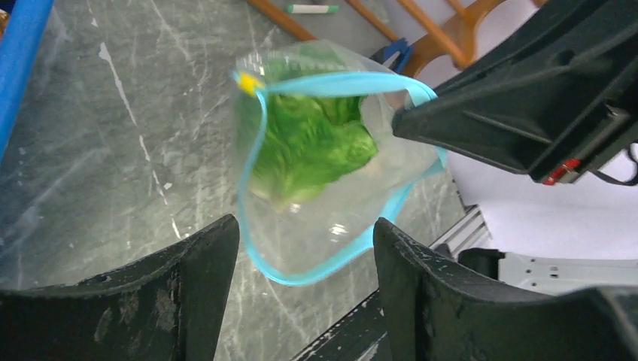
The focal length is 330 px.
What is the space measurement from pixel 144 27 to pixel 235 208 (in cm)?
24.9

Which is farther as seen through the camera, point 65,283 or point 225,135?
point 225,135

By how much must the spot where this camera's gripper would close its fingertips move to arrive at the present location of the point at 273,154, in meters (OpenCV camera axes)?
(-0.024, -0.036, 0.068)

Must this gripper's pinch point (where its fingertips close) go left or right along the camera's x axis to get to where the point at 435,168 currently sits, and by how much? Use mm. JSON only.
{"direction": "right", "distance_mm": 83}

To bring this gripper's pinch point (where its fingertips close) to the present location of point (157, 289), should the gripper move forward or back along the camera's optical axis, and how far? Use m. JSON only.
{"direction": "back", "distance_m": 0.075}

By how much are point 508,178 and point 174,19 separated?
70.6 centimetres

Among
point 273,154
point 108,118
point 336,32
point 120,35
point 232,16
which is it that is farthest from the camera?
point 336,32

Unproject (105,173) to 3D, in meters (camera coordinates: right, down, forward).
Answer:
(-0.220, -0.010, 0.333)

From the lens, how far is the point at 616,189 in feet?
1.904

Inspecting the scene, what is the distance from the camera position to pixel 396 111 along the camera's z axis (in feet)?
0.603

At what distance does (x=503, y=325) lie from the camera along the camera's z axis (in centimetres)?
4.8

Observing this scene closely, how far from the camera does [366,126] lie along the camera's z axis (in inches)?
8.08

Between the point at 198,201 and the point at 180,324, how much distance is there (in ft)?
1.034

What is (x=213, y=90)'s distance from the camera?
16.93 inches

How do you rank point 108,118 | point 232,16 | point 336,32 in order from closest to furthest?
point 108,118 → point 232,16 → point 336,32

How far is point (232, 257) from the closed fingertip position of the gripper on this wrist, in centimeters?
3.5

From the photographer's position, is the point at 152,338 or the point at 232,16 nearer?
the point at 152,338

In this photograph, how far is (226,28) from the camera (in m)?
0.466

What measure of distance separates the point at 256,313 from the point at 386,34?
1.965 ft

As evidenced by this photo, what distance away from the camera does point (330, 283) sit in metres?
0.469

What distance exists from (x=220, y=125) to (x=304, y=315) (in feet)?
0.899

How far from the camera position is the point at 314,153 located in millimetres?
211

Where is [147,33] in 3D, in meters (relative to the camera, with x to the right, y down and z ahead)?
(-0.209, -0.183, 0.394)

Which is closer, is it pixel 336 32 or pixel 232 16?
pixel 232 16

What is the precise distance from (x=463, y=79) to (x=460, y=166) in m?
0.644

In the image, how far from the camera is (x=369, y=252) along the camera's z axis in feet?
1.739

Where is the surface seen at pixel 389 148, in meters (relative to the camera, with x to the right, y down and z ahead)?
(0.047, -0.022, 0.213)
